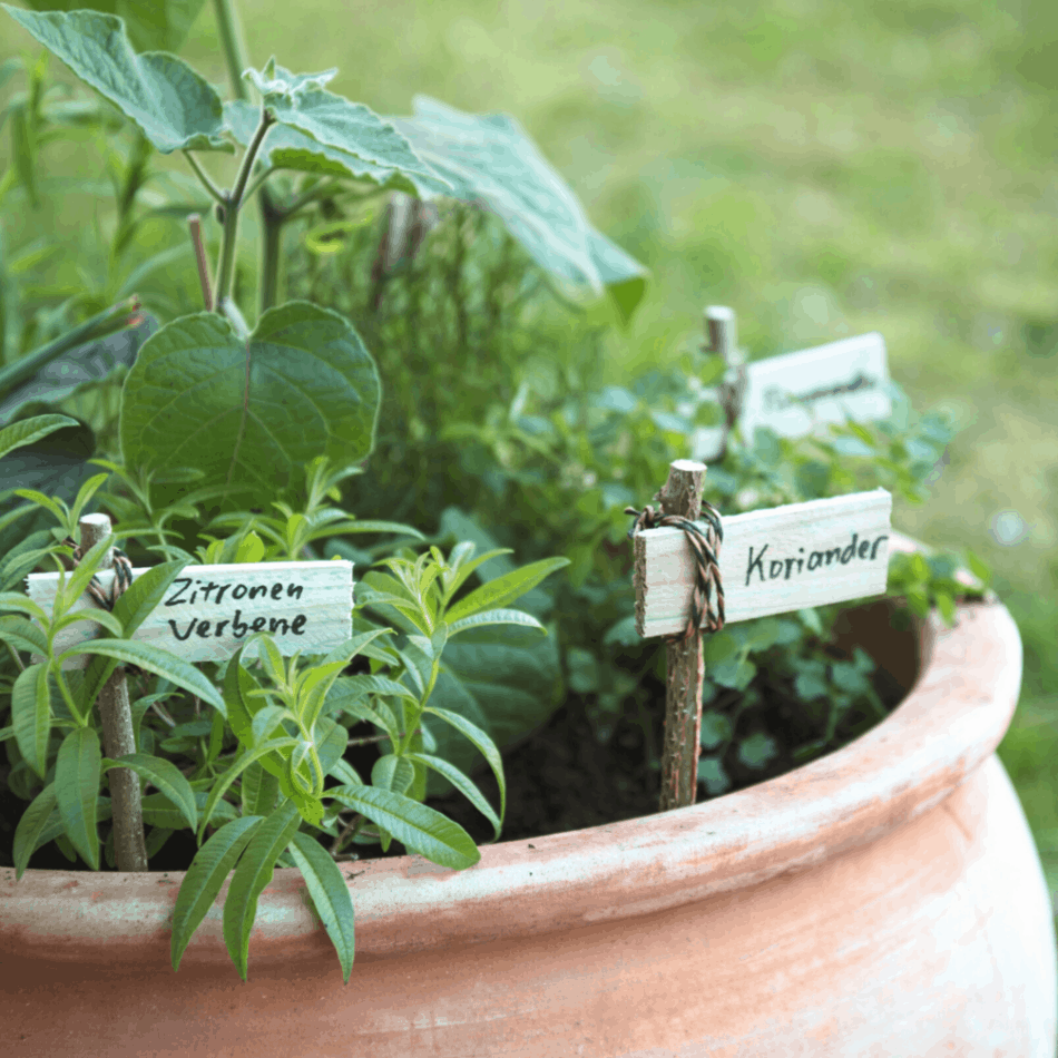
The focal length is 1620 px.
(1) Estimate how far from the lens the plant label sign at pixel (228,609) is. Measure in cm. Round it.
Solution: The plant label sign at pixel (228,609) sits about 52 centimeters away.
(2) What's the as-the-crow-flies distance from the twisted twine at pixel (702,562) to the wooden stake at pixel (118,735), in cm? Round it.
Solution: Close to 20 centimeters.
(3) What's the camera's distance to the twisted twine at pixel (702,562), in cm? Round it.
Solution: Estimated at 55 centimeters.
